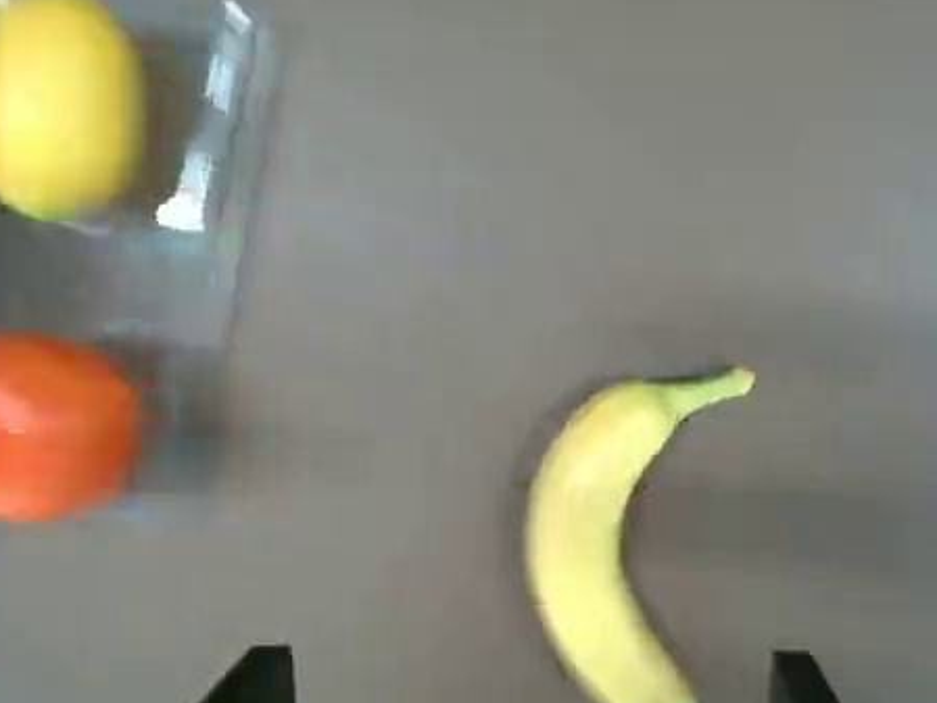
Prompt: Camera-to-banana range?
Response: The camera is 34.4 cm from the banana.

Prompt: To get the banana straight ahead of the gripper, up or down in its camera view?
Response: Head up to aim at the banana.

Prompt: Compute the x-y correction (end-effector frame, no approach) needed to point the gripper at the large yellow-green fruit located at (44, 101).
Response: It needs 17.9 cm to the left and 13.7 cm up.

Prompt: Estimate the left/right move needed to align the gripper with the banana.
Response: I'd say 2.0 cm to the right.

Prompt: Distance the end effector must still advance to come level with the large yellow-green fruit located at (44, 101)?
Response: 13.6 cm.

